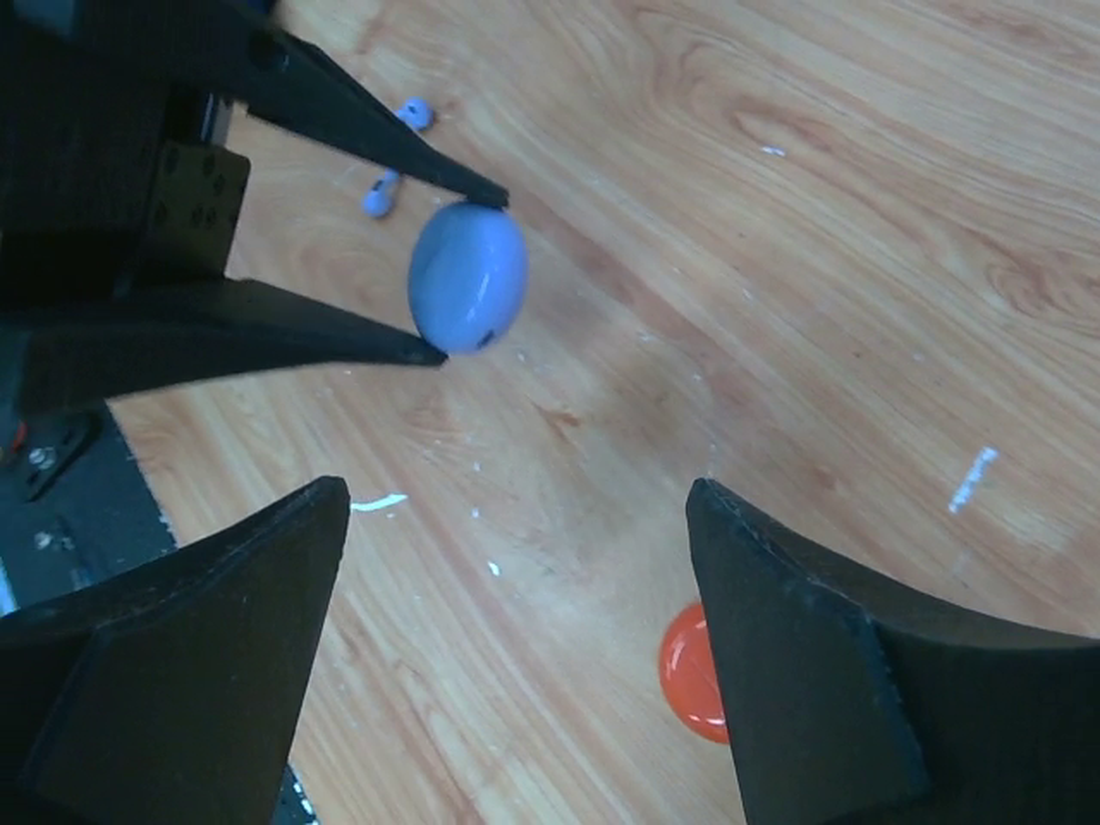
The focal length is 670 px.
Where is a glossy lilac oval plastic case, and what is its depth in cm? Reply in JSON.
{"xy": [468, 267], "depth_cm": 19.6}
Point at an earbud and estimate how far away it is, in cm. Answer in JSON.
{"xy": [372, 205], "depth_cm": 35.9}
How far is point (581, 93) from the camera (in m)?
0.335
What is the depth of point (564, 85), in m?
0.341
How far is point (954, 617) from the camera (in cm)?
7.9
